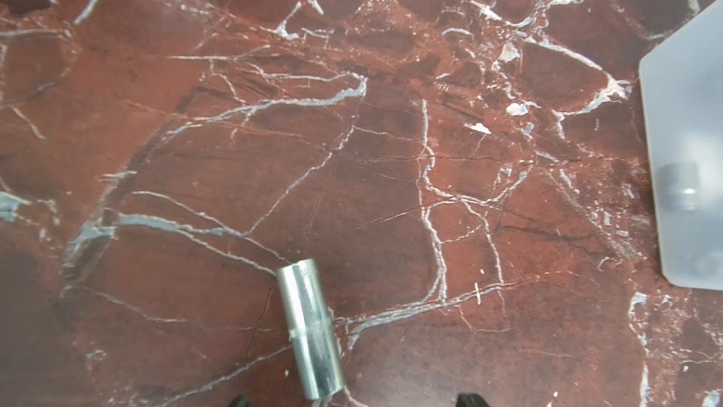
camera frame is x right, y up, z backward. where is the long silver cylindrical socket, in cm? (-1.8, -3.5, -13.1)
